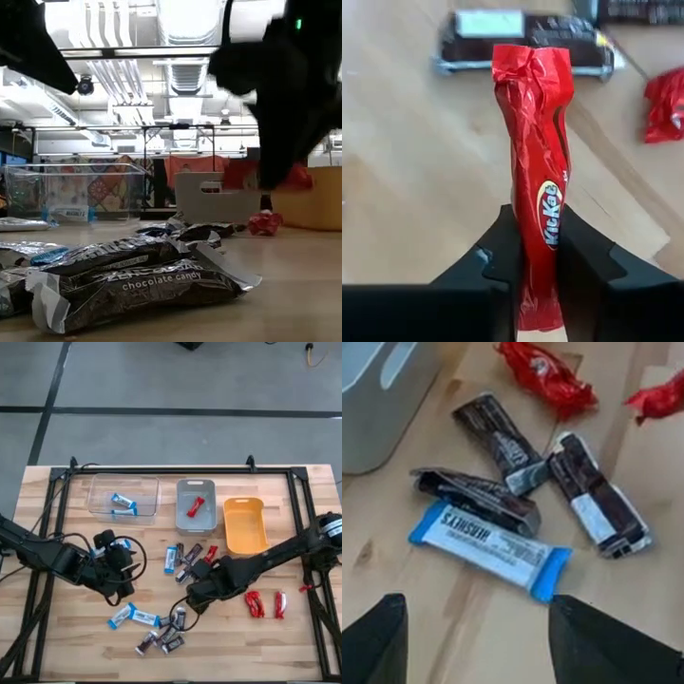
Operator: At what distance from the camera does the candy @ 683,384 appear?
a. 26.5 cm
b. 46.2 cm
Robot: a. 26.5 cm
Operator: Guess how far the blue-and-white bar @ 487,547 is from the lens.
a. 40.7 cm
b. 28.8 cm
c. 81.2 cm
d. 57.5 cm
Robot: b. 28.8 cm
Operator: For the log: distance between the blue-and-white bar @ 487,547 and the candy @ 683,384?
a. 5.2 cm
b. 8.3 cm
c. 13.1 cm
Robot: c. 13.1 cm
Operator: Of the two, the point at 652,664 and the point at 479,544, which one is farther back?
a. the point at 479,544
b. the point at 652,664
Robot: a. the point at 479,544
Operator: More than 10 cm between the camera and the point at 668,593?
a. Yes
b. No
Robot: a. Yes
Operator: Which lies at the greater depth: the point at 412,500 or the point at 410,674?
a. the point at 410,674
b. the point at 412,500
Robot: b. the point at 412,500
